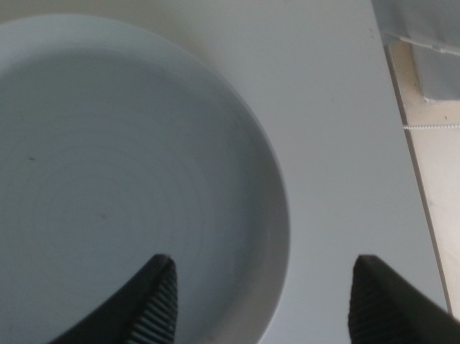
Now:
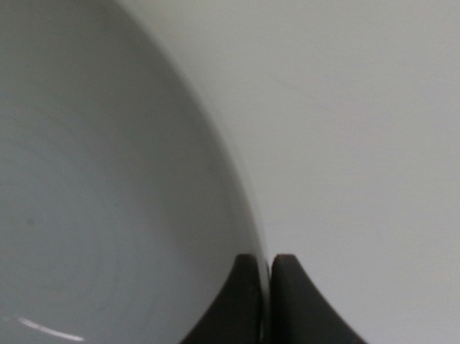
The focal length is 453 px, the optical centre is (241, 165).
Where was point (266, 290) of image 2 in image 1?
on the gripper
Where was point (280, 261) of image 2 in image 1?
on the gripper
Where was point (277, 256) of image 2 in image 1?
on the gripper
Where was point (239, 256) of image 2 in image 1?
on the gripper
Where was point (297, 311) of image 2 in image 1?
on the gripper
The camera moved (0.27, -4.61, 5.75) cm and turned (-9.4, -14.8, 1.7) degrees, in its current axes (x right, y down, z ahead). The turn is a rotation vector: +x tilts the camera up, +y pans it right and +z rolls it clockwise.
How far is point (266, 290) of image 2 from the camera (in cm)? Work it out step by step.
Match in image 1: it moves with the camera, so can't triangulate
Depth by eye ≈ 11.3 cm
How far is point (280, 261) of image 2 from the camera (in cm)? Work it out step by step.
Match in image 1: it moves with the camera, so can't triangulate
Depth by eye ≈ 11.2 cm
